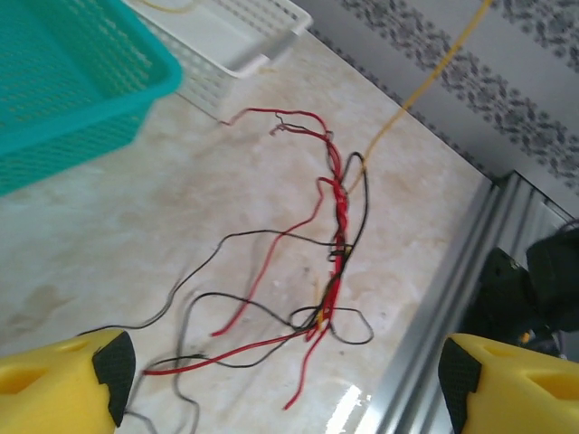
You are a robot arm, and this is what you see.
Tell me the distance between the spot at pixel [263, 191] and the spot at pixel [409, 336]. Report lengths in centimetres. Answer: 23.4 cm
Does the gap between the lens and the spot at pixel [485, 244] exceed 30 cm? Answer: Yes
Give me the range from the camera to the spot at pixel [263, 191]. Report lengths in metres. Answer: 0.426 m
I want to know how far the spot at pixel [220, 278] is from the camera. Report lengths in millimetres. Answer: 354 mm
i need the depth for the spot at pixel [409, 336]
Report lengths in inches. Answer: 15.5 in
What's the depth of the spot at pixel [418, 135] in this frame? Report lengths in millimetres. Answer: 597 mm
